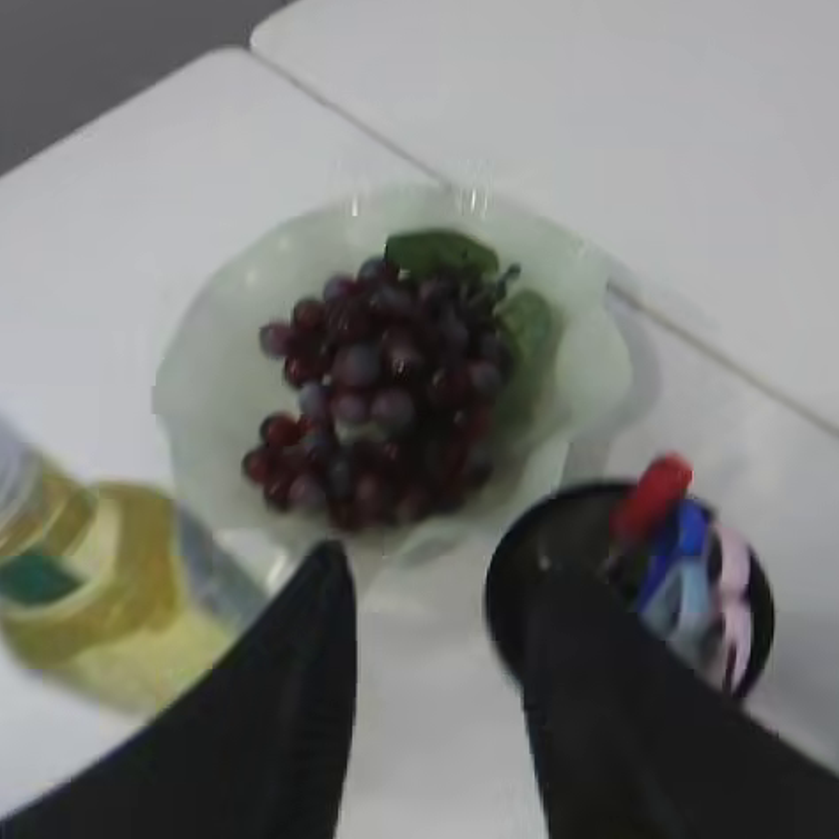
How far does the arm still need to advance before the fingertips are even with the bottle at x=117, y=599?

around 4.3 inches

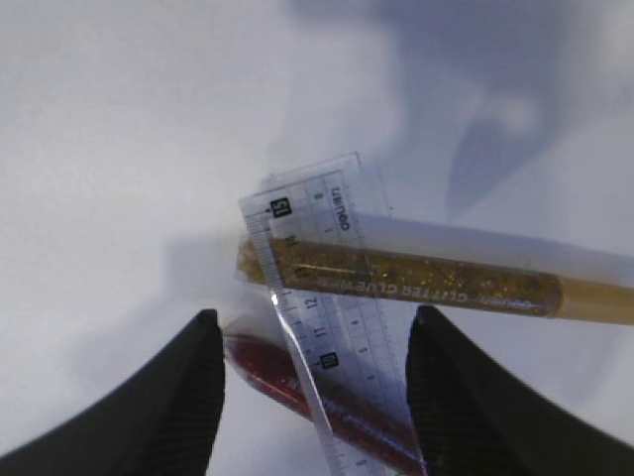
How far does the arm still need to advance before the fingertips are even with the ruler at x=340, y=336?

around 1.2 inches

